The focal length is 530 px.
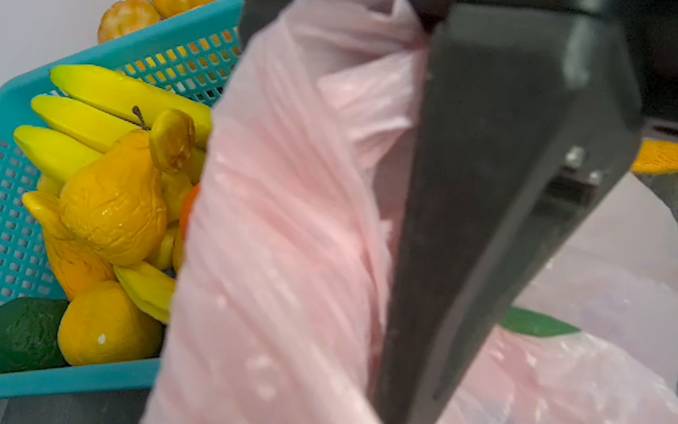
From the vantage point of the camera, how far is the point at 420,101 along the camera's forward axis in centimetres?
7.3

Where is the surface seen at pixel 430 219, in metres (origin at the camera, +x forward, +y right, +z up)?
(0.076, 0.013, -0.001)

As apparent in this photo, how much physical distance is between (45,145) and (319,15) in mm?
404

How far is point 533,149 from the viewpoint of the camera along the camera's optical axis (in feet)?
0.220

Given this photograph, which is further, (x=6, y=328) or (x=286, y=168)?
(x=6, y=328)

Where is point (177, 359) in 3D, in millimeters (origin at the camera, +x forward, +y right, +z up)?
(68, -20, -17)

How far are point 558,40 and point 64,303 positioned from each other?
44.5cm

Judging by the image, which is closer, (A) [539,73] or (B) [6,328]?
(A) [539,73]

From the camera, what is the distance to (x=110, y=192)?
341 millimetres

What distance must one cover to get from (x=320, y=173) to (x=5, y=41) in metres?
0.575

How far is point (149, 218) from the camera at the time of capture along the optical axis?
35.5 centimetres

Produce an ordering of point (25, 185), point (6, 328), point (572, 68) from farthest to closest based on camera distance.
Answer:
point (25, 185), point (6, 328), point (572, 68)

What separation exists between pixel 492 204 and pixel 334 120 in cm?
2.4

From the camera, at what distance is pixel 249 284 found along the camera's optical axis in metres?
0.068

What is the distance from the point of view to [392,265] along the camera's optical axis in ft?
0.263

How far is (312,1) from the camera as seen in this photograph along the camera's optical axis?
0.076 metres

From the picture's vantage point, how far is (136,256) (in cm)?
36.0

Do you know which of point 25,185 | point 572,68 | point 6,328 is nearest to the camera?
point 572,68

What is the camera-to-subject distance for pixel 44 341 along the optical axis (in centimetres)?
39.7

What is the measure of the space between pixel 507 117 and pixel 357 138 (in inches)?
0.78

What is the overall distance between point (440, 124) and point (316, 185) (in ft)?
0.060

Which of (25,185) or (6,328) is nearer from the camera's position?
(6,328)

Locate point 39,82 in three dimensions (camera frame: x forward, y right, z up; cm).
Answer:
(46.3, -25.8, 10.5)
